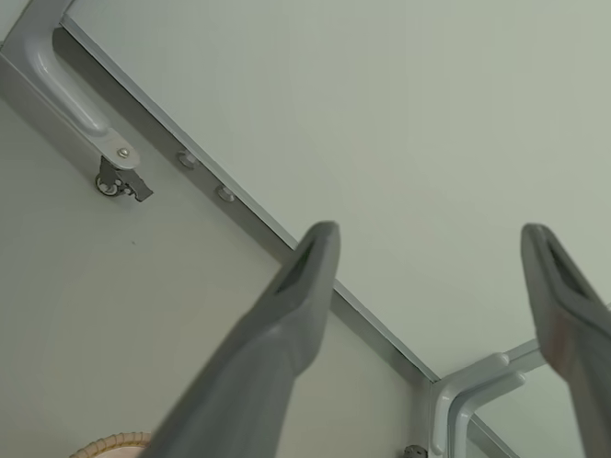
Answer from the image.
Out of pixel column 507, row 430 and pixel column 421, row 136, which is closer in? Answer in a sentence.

Pixel column 421, row 136 is nearer the lens.

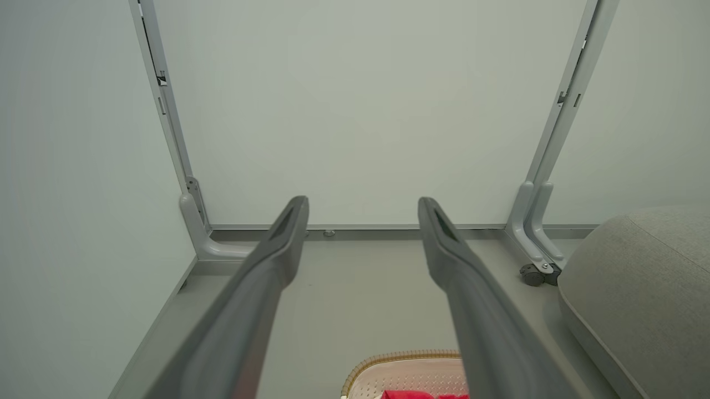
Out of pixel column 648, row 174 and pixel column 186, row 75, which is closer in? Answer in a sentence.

Pixel column 186, row 75 is nearer the lens.

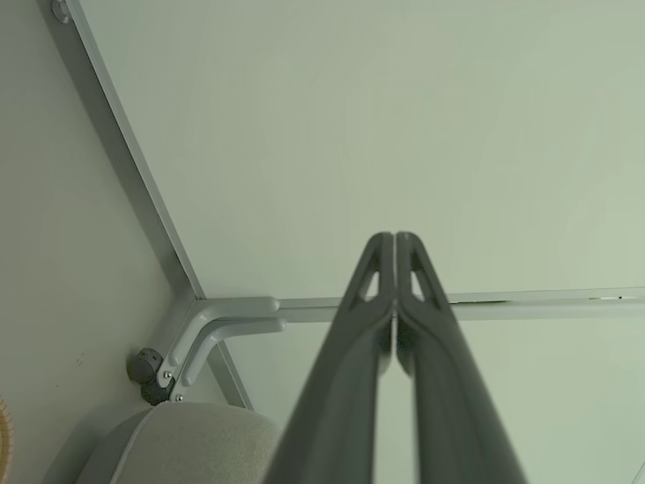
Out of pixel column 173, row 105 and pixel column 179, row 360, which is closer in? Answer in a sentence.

Pixel column 173, row 105 is nearer the lens.

